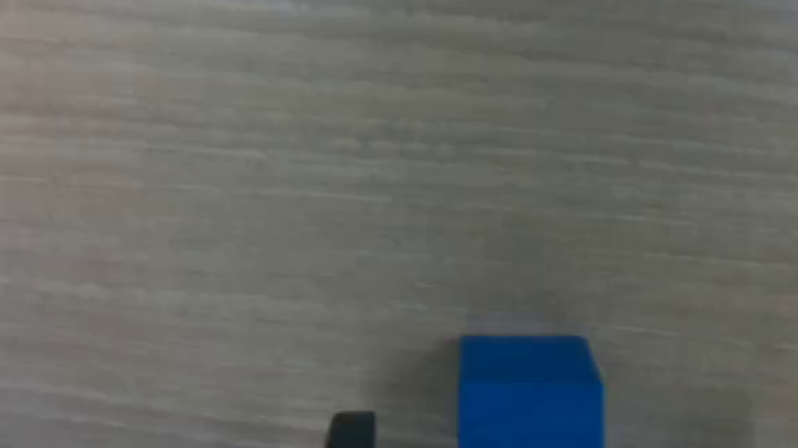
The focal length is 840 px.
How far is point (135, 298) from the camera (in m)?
0.174
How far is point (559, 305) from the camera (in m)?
0.172
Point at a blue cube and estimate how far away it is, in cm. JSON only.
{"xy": [530, 398], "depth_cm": 14.7}
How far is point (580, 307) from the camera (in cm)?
17.2
